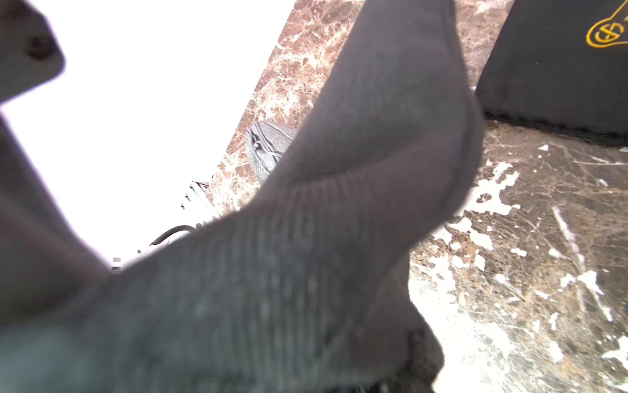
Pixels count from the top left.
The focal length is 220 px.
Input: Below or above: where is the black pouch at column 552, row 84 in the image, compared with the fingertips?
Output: above
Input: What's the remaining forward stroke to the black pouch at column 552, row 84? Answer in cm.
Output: 19.4
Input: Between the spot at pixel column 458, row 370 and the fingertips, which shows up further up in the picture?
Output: the fingertips
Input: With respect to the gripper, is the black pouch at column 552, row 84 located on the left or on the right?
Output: right
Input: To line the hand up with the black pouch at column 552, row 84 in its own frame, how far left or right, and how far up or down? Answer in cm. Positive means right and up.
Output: (25.0, 8.4)
